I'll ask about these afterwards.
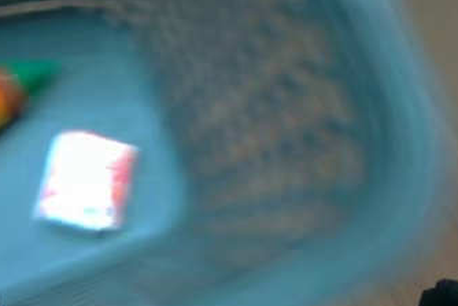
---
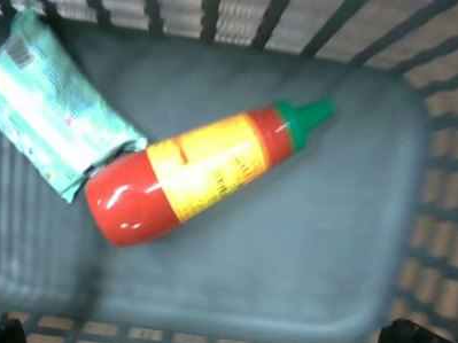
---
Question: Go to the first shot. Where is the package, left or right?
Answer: left

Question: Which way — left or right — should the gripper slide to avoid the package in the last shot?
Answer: right

